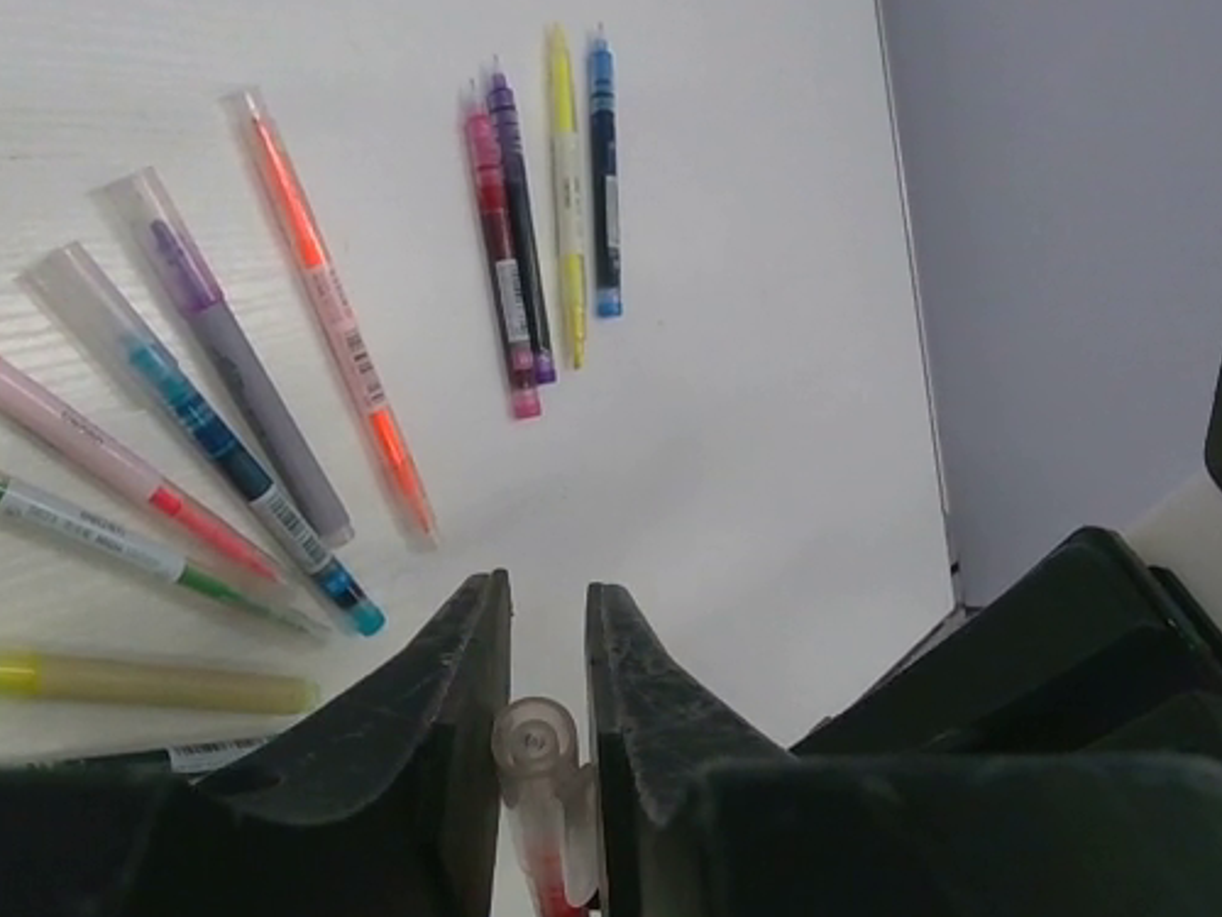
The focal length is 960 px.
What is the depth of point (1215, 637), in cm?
17.1
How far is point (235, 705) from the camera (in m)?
0.269
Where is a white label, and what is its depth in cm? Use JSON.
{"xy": [23, 502], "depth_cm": 22.6}
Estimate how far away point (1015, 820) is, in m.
0.033
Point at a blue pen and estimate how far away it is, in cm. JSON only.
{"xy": [72, 282], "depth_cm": 24.2}
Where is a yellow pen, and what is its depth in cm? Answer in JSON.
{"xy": [560, 74], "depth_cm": 37.9}
